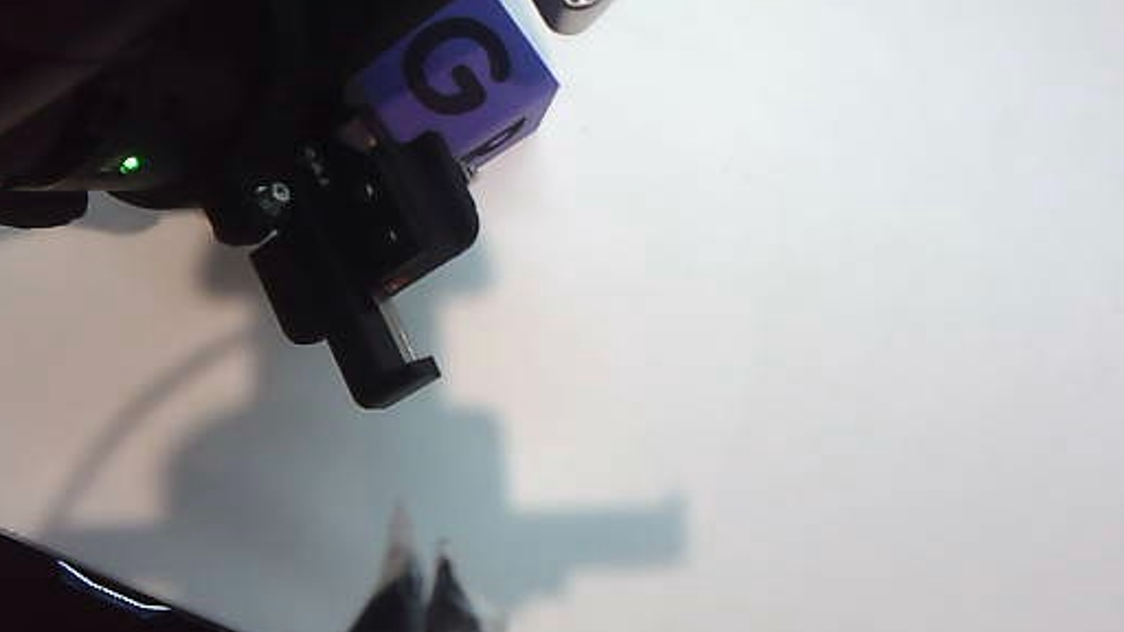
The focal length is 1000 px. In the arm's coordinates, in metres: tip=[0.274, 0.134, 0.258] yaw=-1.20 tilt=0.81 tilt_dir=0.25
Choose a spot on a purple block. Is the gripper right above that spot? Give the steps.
Purple block: at (468, 80)
Going straight down, the gripper lands at: (402, 485)
Offset right in the picture ≈ 0.013 m
Offset up in the picture ≈ 0.117 m
Picture right, in the arm's axes = (cos(yaw), sin(yaw)) = (cos(-1.20), sin(-1.20)) = (0.362, -0.932)
Picture up, in the arm's axes = (-sin(yaw), cos(yaw)) = (0.932, 0.362)
Move = offset right * picture right + offset up * picture up = 0.013 * (0.362, -0.932) + 0.117 * (0.932, 0.362) = (0.114, 0.030) m
Target = tip + move = (0.274, 0.134) + (0.114, 0.030) = (0.388, 0.164) m
Distance to move = sqrt(0.114^2 + 0.030^2) = 0.118 m
Lined up (within 0.02 m)? 0.118 >= 0.02, so no
